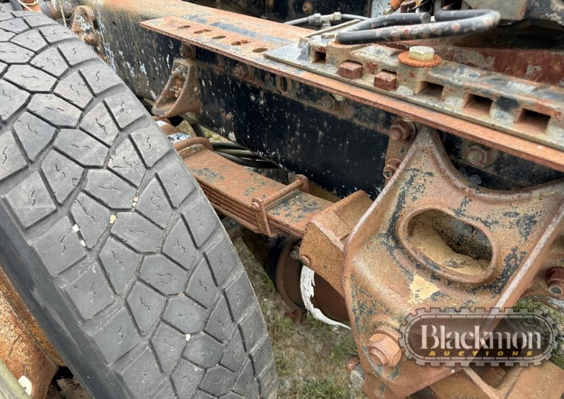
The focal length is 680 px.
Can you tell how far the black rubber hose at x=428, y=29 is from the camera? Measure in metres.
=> 1.33
